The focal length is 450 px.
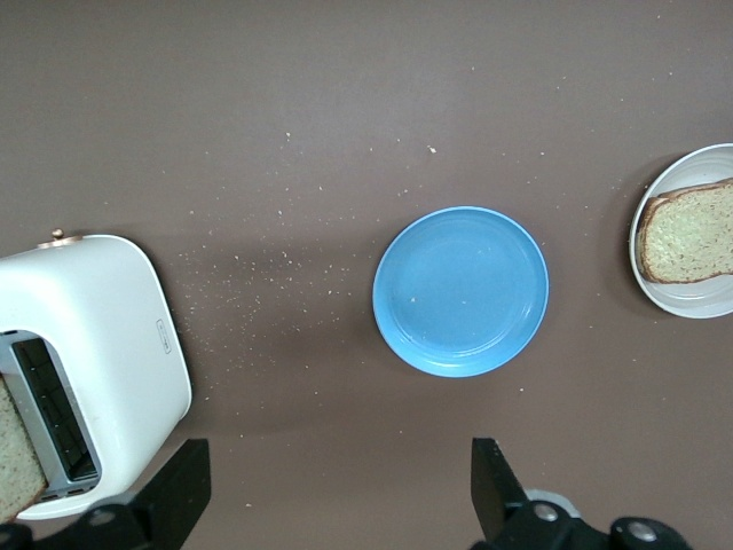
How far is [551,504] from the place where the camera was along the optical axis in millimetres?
105

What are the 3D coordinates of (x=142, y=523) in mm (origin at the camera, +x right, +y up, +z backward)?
(-57, -61, -110)

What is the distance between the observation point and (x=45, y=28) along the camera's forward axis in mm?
431

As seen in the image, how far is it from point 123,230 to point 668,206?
0.599m

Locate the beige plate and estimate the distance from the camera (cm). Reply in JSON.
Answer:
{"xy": [687, 303], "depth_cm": 52.7}

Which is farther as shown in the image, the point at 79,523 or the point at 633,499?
the point at 633,499

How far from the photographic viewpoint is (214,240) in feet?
1.603

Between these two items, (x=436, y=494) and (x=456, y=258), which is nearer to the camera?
(x=456, y=258)

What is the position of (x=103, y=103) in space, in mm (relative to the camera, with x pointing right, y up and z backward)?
(-273, 180, -450)

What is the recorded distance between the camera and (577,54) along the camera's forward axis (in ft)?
1.530

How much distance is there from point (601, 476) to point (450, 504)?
0.208 metres

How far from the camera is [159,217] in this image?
47.9 cm

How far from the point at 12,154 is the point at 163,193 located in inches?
6.07

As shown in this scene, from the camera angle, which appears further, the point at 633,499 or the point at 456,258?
the point at 633,499

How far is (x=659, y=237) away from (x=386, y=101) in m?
0.339

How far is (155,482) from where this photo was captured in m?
0.120

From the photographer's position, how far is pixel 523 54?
46.3 cm

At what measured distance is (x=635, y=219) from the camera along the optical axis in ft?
1.598
